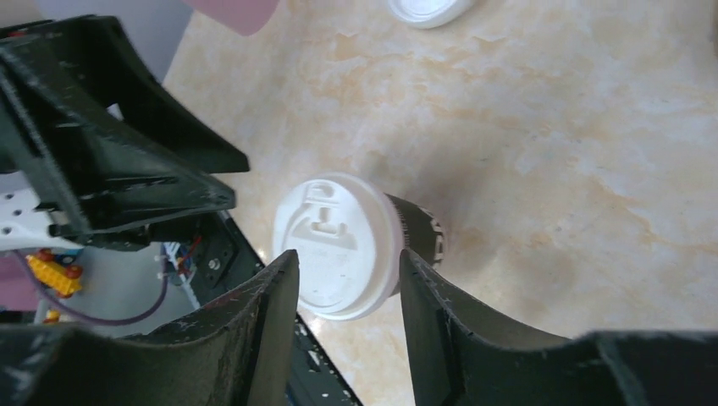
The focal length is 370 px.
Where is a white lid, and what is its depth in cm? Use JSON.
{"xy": [335, 219], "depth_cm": 20.6}
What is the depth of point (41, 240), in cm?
36.4
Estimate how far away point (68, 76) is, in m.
0.173
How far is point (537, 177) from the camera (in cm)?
26.0
